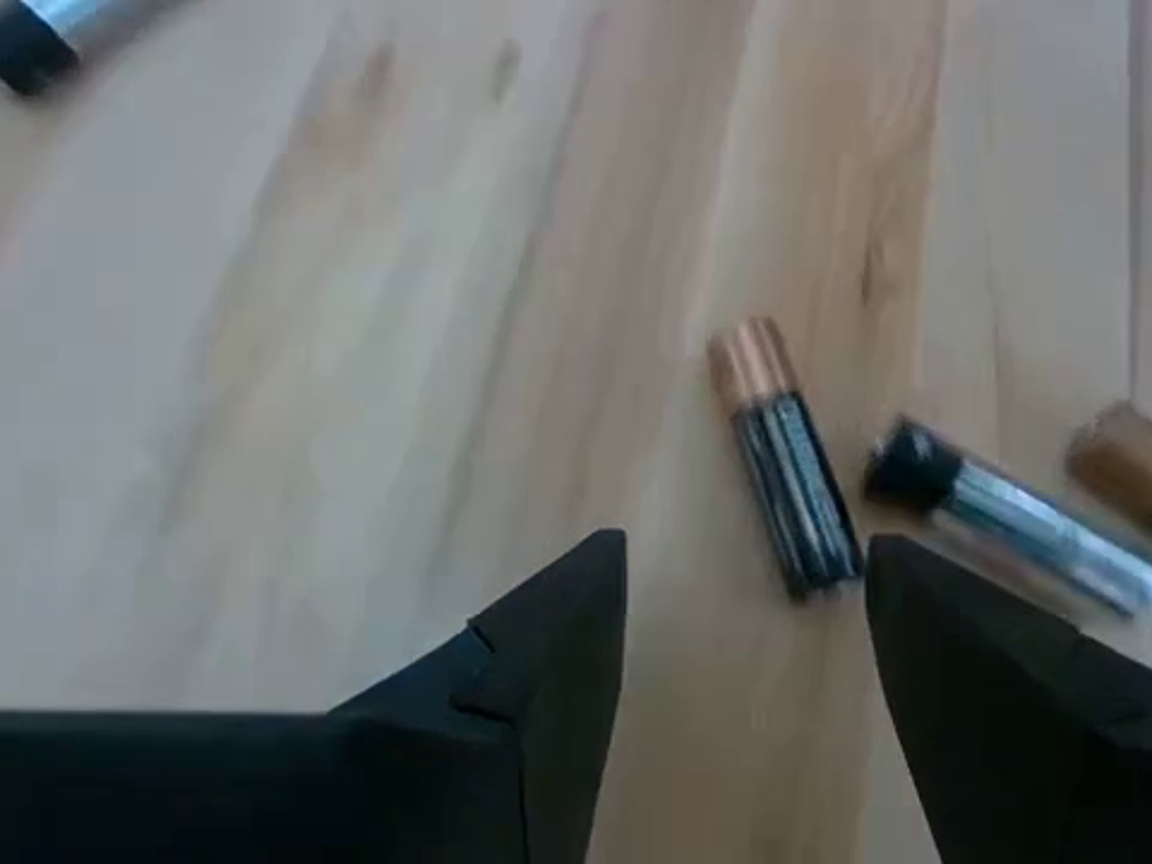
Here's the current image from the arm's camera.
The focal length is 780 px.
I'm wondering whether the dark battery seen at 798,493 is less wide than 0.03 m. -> Yes
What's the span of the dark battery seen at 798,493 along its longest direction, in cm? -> 4.9
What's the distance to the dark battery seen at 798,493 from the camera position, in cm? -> 12.9
